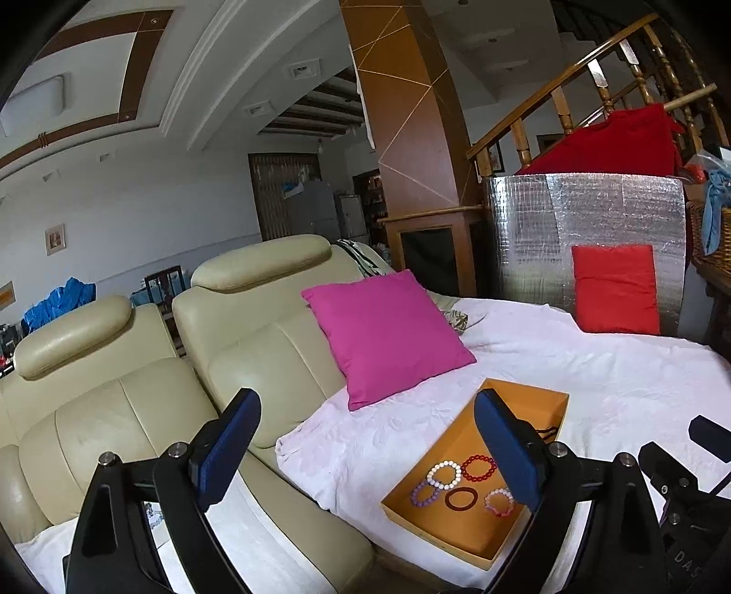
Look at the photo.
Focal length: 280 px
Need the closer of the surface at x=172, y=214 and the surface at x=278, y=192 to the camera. The surface at x=172, y=214.
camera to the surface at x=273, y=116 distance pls 3.1 metres.
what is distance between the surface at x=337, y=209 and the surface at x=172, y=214 2.9 metres.
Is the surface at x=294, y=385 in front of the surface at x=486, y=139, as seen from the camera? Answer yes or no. Yes.
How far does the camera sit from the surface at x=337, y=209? 4.9 metres.
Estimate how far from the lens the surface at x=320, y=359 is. 0.8 metres.
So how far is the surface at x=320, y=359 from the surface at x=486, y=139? 1.2 metres.
